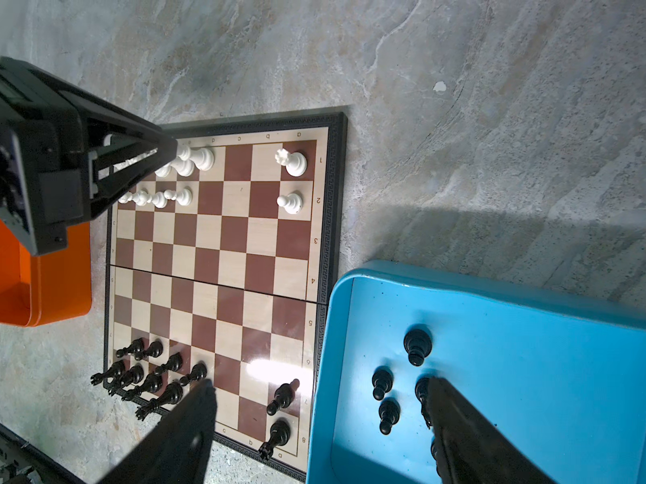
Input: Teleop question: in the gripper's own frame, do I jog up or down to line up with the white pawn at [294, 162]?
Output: Up.
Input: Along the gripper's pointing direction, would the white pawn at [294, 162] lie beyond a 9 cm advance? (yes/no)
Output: Yes.
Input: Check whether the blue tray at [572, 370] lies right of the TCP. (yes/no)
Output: Yes.
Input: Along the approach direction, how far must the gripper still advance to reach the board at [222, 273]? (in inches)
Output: 6.2 in.
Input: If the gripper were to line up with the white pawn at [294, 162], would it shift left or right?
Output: Left.
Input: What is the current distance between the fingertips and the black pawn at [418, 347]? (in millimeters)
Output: 114 mm.
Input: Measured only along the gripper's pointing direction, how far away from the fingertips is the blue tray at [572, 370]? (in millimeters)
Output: 54 mm.
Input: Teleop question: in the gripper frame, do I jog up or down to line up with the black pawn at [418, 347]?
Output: Down.
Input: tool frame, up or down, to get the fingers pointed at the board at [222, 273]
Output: Down.
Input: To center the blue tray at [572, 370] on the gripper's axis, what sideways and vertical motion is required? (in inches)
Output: Right: 6.2 in, then down: 2.3 in.
